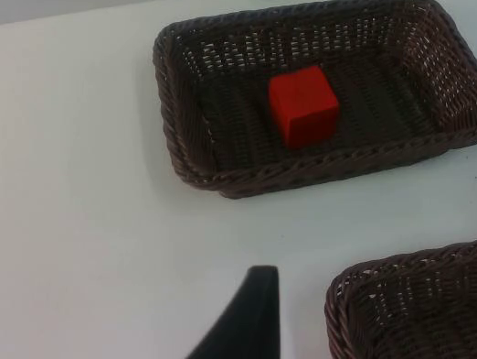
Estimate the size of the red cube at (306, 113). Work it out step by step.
Actual size ≈ 6.8 cm
Endpoints: (295, 72), (315, 143)
Size in pixels = √((315 - 295)² + (143 - 72)²) = 74 px
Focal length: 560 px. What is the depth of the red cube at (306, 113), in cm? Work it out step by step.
Depth = focal length · actual size / size in pixels = 560 · 6.8 / 74 = 51.5 cm
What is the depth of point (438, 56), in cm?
56.4
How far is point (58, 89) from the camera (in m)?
0.57
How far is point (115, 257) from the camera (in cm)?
47.4
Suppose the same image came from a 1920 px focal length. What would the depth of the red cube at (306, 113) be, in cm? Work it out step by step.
Depth = focal length · actual size / size in pixels = 1920 · 6.8 / 74 = 176.4 cm
